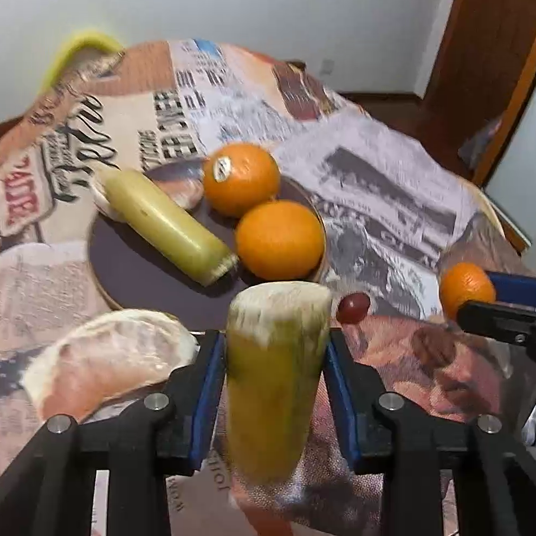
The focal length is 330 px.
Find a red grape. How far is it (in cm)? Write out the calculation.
Pixel: (354, 306)
Edges: (349, 324), (358, 291)
Size in the image = √((358 − 349)² + (324 − 291)²) = 34 px
True size ≈ 2.5 cm
Depth = focal length × true size ÷ size in the image = 330 × 2.5 ÷ 34 = 24.3 cm
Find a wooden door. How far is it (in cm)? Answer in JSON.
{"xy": [503, 24], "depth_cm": 125.9}
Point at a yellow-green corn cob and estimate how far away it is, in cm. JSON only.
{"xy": [272, 376], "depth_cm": 9.9}
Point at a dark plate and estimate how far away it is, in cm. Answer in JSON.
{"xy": [145, 263], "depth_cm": 24.3}
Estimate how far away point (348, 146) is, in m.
0.418
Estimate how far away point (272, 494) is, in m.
0.144
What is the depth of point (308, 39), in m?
1.500
